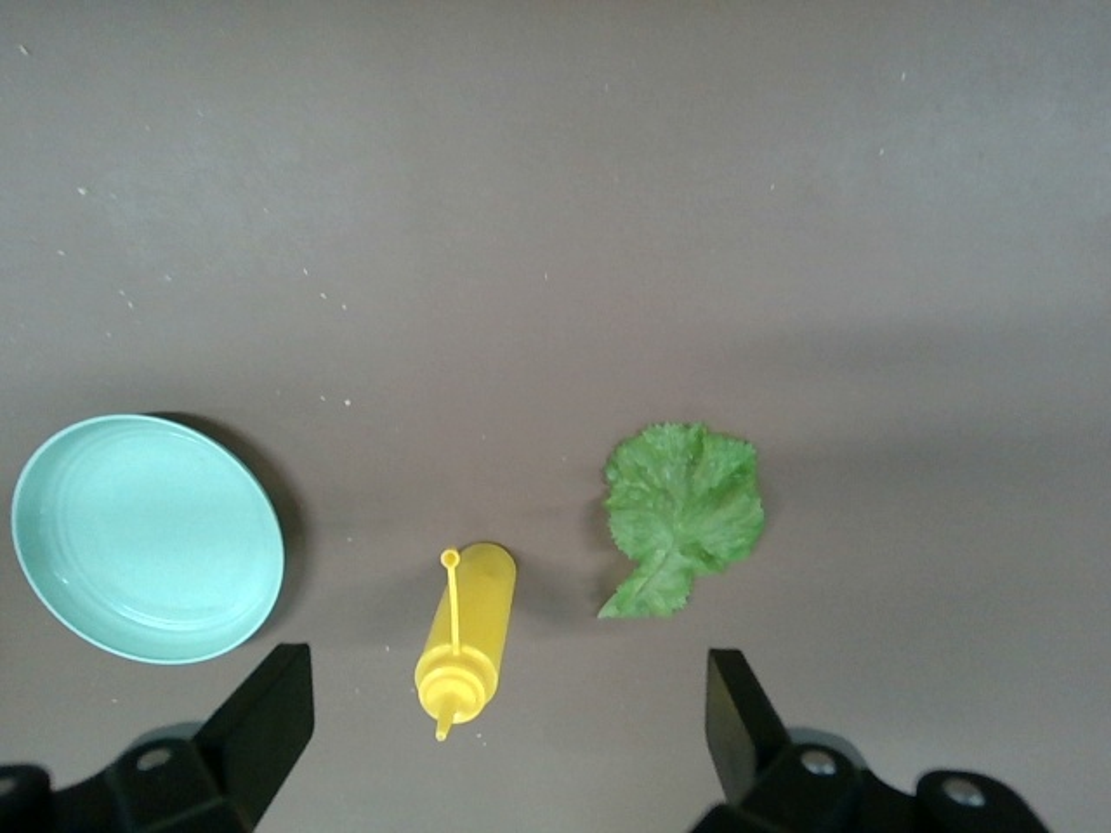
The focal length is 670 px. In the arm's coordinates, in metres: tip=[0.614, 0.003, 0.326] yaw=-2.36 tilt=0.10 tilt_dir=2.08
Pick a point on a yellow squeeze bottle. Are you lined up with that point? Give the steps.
Yellow squeeze bottle: at (460, 660)
Spot straight below the gripper: (553, 405)
Offset right in the image: about -0.049 m
Offset up in the image: about -0.118 m
Image right, in the arm's axes = (cos(yaw), sin(yaw)) = (cos(-2.36), sin(-2.36)) = (-0.710, -0.704)
Image up, in the arm's axes = (-sin(yaw), cos(yaw)) = (0.704, -0.710)
Move = offset right * image right + offset up * image up = -0.049 * (-0.710, -0.704) + (-0.118) * (0.704, -0.710) = (-0.048, 0.118) m
New position = tip + move = (0.614, 0.003) + (-0.048, 0.118) = (0.566, 0.121) m
Distance to move = sqrt((-0.048)^2 + 0.118^2) = 0.127 m
Lined up (within 0.02 m)? 0.127 >= 0.02, so no
